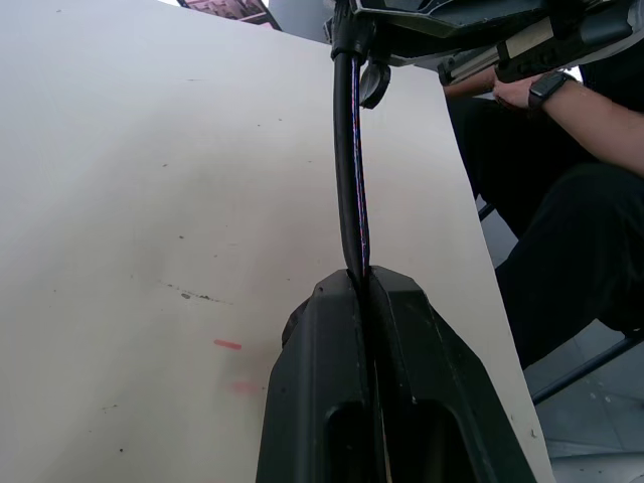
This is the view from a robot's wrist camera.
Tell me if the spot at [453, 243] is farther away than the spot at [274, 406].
Yep.

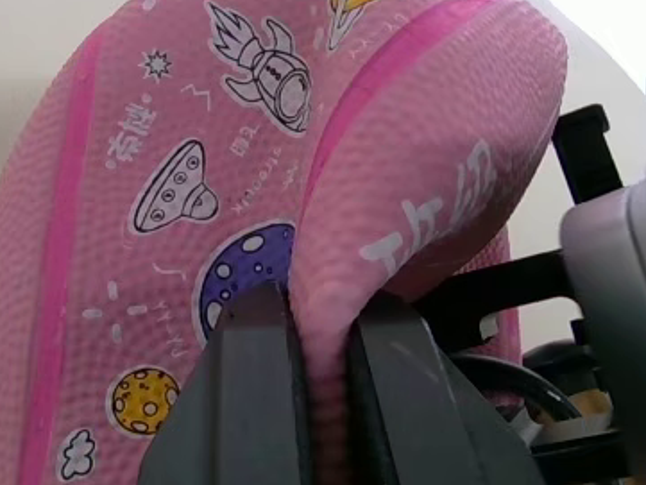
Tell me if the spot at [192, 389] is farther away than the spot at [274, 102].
Nope.

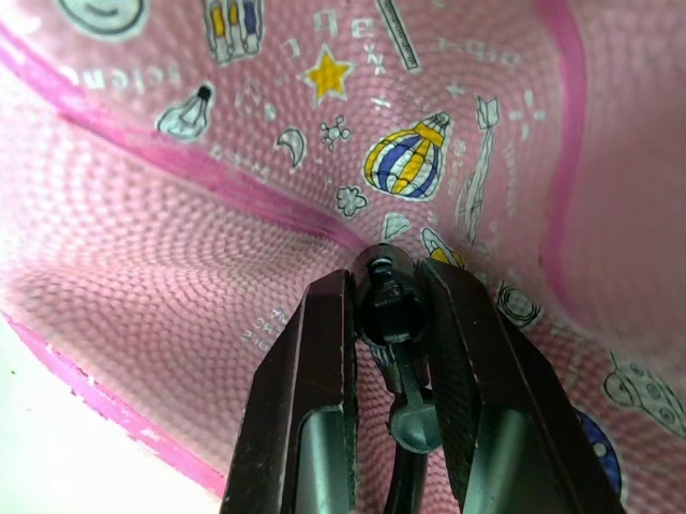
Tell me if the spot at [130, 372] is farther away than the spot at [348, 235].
Nope.

